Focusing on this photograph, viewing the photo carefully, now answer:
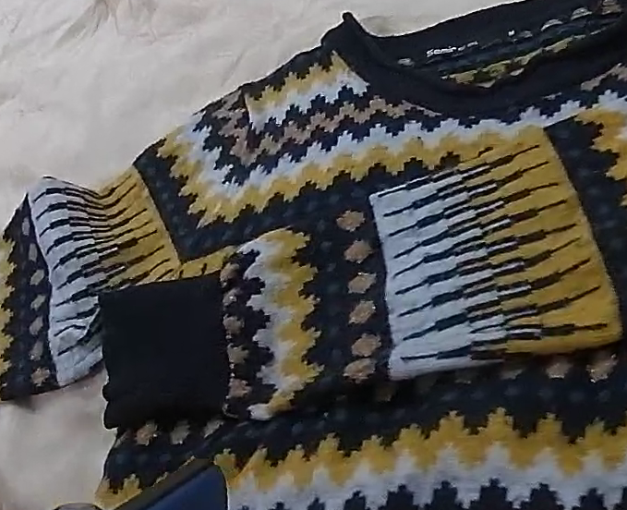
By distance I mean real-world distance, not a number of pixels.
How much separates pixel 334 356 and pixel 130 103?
0.829 feet

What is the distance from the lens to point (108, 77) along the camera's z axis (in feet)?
1.498

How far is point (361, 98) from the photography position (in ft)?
1.108

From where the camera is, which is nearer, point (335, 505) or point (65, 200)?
point (335, 505)

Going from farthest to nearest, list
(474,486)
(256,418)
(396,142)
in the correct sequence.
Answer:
(396,142) → (256,418) → (474,486)

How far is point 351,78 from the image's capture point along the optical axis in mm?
349

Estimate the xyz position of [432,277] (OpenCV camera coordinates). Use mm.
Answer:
(45, 8, 255)

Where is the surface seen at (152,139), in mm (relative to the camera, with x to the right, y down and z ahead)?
(-96, -68, 394)

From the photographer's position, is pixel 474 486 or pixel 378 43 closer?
pixel 474 486

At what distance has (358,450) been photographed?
229mm

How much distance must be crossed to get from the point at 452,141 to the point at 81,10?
0.399m

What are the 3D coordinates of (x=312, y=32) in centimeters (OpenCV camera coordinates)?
(-0.4, -13.0, 38.9)

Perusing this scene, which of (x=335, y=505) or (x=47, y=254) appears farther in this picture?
(x=47, y=254)

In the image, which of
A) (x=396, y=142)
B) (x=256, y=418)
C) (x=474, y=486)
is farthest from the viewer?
(x=396, y=142)

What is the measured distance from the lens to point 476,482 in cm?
20.1

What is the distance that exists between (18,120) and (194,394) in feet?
1.056

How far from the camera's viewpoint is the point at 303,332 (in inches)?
10.56

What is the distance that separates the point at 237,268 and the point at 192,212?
0.058 m

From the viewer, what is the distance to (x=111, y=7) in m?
0.520

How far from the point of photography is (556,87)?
29.1 centimetres

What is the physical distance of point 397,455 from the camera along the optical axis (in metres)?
0.219

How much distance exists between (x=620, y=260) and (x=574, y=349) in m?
0.037

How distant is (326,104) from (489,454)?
20.3 centimetres
